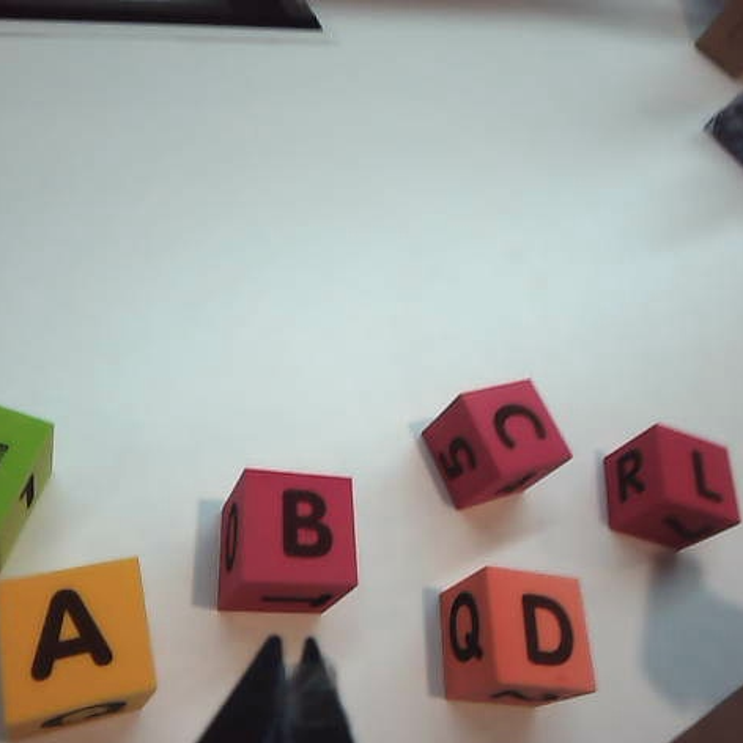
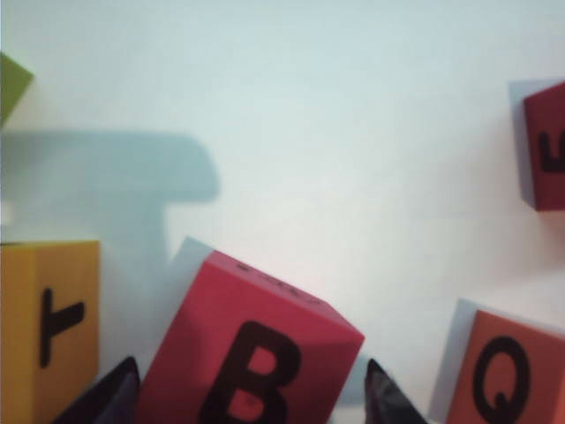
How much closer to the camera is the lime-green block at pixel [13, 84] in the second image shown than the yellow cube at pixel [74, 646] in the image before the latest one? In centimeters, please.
11.3 centimetres
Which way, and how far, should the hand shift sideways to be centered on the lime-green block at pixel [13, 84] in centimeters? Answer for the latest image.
left by 8.9 centimetres
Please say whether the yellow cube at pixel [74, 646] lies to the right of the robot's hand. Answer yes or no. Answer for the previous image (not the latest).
no
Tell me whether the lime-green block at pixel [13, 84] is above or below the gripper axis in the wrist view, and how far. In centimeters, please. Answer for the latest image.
up by 5.0 centimetres
